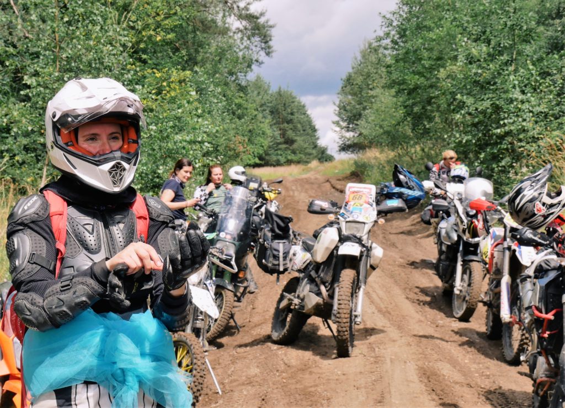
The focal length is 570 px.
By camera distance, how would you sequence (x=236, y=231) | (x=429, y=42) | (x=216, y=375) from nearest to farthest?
1. (x=216, y=375)
2. (x=236, y=231)
3. (x=429, y=42)

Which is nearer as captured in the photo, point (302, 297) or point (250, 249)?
point (302, 297)

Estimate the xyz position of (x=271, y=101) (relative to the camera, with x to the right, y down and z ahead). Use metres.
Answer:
(-1.41, -13.51, 74.69)

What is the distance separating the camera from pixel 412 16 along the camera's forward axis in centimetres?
2420

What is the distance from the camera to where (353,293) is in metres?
6.54

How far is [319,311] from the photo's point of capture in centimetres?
679

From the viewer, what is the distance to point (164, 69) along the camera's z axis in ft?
60.1

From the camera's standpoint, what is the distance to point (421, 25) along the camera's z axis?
23.0 m

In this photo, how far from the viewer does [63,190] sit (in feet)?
7.45

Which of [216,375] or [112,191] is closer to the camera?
[112,191]

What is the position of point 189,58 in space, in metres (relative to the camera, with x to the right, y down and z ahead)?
(-4.98, -7.78, 30.45)

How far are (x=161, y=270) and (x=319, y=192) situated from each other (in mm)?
24874

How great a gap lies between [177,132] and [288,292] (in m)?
8.31

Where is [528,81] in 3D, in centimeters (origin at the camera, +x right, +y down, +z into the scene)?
(578, -287, 1338)

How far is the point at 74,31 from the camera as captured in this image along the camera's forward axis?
11.5 metres

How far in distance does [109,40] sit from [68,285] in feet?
36.9

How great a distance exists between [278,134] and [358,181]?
1596 inches

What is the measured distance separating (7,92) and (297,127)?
60.0 meters

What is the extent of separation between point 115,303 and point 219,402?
3805 millimetres

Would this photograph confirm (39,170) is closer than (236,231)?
No

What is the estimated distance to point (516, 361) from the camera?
21.1 feet

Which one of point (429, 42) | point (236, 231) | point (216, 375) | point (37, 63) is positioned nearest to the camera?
point (216, 375)

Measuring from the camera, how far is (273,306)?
30.9ft
